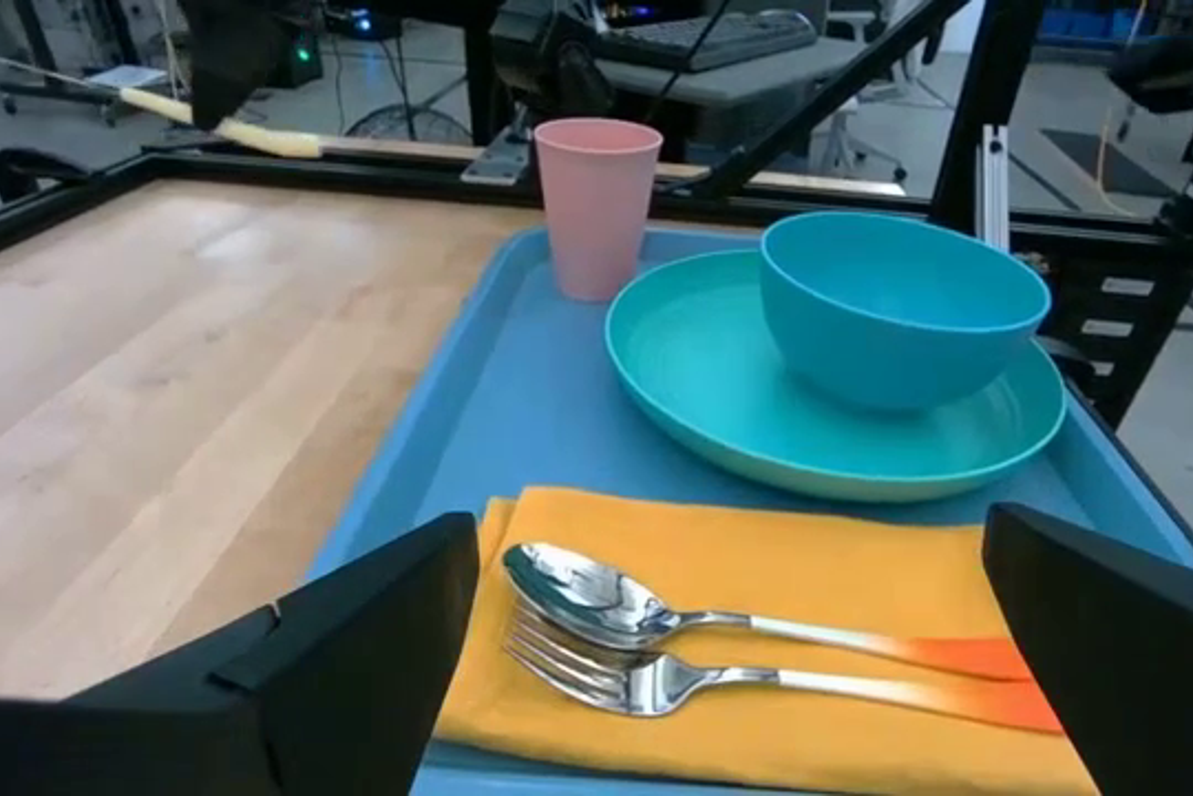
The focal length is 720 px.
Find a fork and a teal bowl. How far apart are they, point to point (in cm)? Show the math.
Fork: at (637, 684), depth: about 24.8 cm
Teal bowl: at (931, 297), depth: about 44.1 cm
Gap across the image: about 24.1 cm
Depth gap = 44.1 - 24.8 = 19.3 cm
Distance = sqrt(gap across the image^2 + depth gap^2) = sqrt(24.1^2 + 19.3^2) = 30.9 cm
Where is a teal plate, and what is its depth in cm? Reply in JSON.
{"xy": [705, 376], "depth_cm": 42.6}
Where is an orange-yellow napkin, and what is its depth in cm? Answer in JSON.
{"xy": [827, 571], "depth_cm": 29.7}
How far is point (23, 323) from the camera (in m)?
0.439
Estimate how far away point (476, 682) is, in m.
0.236
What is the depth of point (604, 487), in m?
0.347
